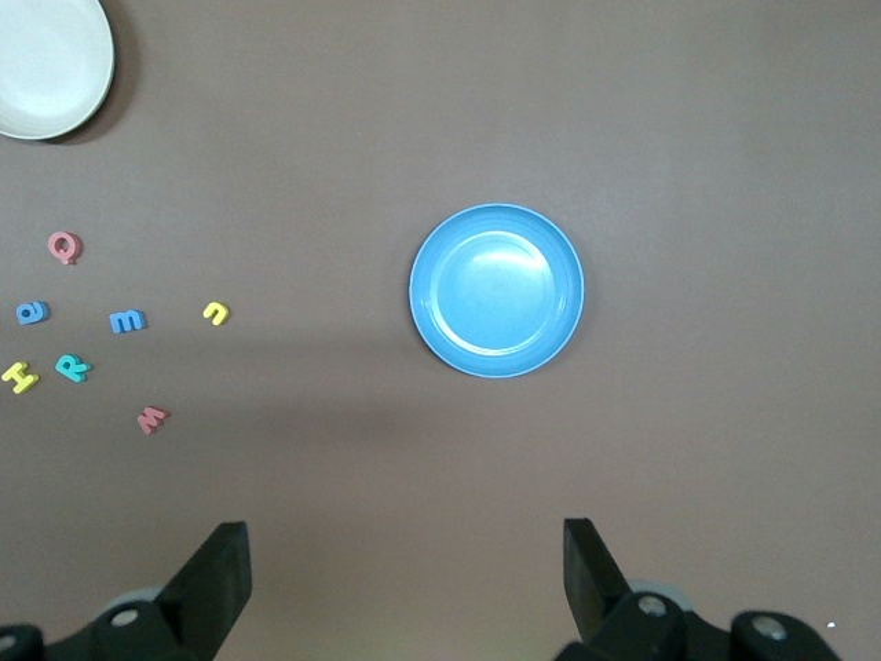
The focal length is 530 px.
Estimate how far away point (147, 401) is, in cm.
65.7
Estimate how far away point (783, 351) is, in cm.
62.1
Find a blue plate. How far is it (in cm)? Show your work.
Position in the image: (497, 278)
Edges: (410, 290), (584, 290)
Size in pixels = 584 − 410 = 174 px
Real size ≈ 19.6 cm
Distance from the camera = focal length × real size / size in pixels = 530 × 19.6 / 174 = 59.7 cm
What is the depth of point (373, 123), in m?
0.60
